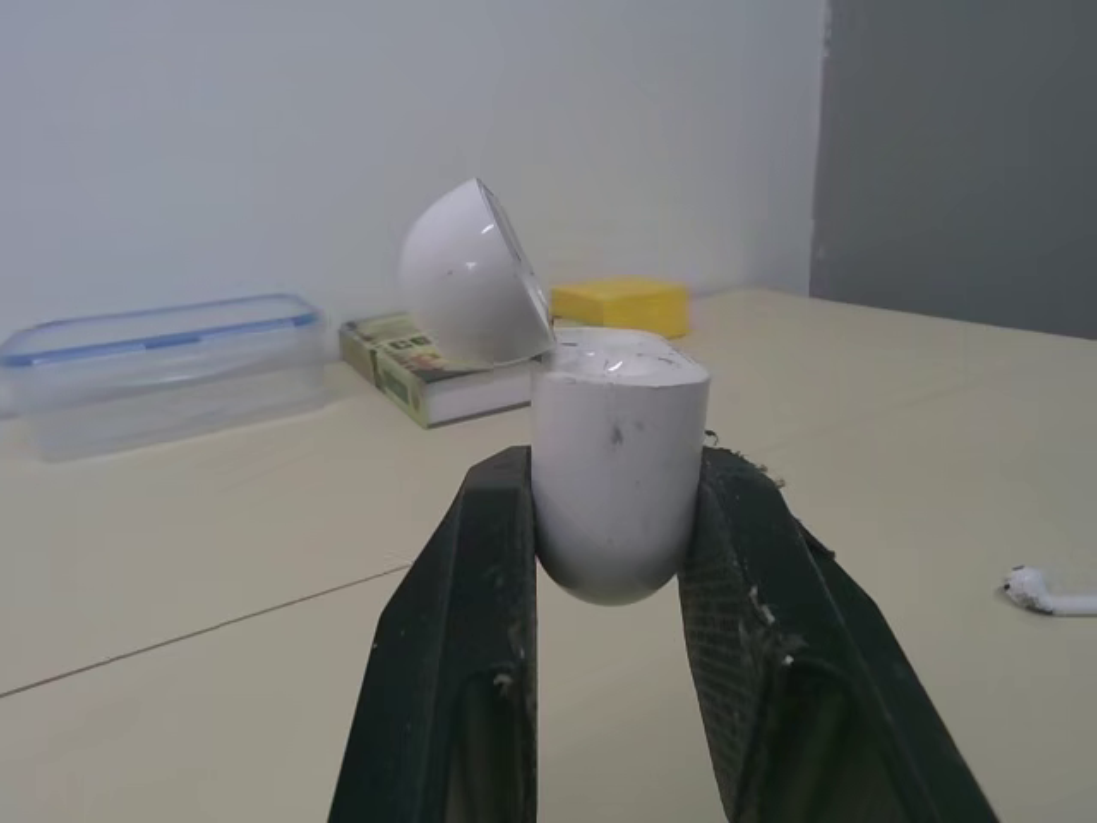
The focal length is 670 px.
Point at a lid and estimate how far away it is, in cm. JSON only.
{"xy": [473, 295], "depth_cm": 7.1}
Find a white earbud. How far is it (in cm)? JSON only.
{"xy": [1025, 587], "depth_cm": 24.4}
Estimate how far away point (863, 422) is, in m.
0.422
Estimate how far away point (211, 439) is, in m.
0.484
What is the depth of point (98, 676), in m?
0.247
